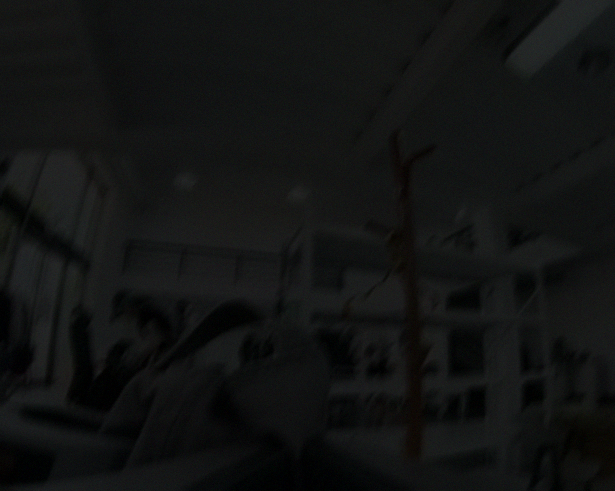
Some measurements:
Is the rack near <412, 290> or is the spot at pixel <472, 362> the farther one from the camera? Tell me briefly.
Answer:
Farther: the spot at pixel <472, 362>
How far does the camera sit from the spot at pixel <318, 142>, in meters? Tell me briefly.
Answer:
Roughly 2.55 m from the viewpoint.
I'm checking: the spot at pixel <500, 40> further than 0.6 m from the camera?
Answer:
Yes.
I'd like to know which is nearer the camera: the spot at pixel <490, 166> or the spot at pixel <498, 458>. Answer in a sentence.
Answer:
The spot at pixel <498, 458> is nearer.
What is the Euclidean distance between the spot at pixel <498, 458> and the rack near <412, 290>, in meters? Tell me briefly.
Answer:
approx 2.67 m
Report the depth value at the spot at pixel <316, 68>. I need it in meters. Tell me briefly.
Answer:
Roughly 1.89 m from the viewpoint.
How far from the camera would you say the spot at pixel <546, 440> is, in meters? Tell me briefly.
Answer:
Somewhere near 1.36 m.
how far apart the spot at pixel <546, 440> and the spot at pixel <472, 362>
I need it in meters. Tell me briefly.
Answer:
Just about 4.23 m.
